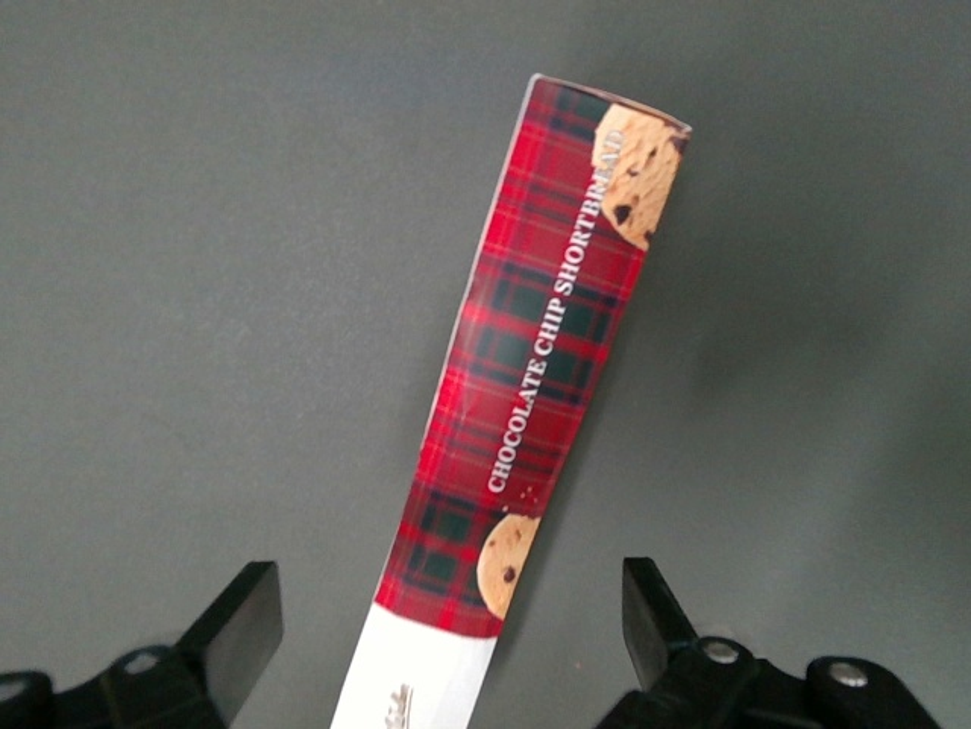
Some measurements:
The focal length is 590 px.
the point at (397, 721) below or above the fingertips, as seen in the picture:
below
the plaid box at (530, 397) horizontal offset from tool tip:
2.2 cm right
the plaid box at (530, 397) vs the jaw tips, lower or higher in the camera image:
higher
